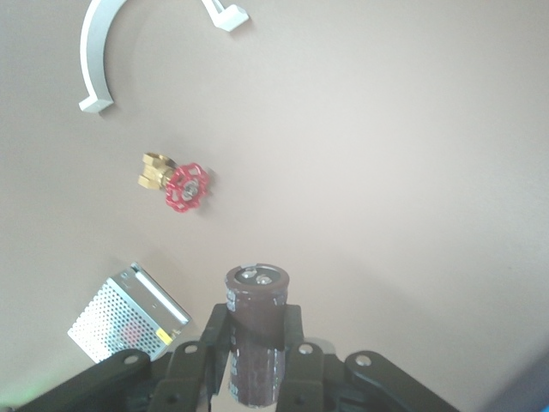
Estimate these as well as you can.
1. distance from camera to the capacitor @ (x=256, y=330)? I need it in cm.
14.7cm.
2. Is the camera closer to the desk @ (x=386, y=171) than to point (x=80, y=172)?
Yes.
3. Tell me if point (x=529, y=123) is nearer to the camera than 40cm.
Yes.
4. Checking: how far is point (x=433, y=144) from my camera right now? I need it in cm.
29.4cm.
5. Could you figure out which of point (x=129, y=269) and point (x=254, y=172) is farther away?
Point (x=129, y=269).
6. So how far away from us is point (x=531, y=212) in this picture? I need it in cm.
28.5cm.
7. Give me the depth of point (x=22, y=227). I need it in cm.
43.6cm.
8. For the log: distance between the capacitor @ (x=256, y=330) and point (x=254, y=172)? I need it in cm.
21.5cm.
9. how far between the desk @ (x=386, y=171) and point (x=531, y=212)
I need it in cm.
12.7cm.
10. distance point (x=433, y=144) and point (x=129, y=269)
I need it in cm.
35.4cm.
